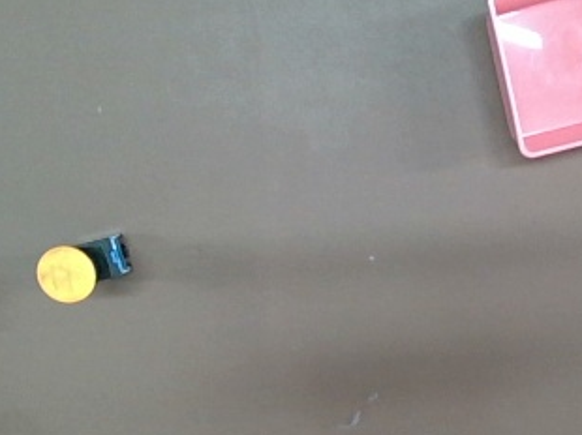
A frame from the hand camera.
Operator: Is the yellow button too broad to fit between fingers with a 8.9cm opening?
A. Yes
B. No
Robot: B. No
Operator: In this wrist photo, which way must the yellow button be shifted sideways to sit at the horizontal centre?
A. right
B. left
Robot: A. right
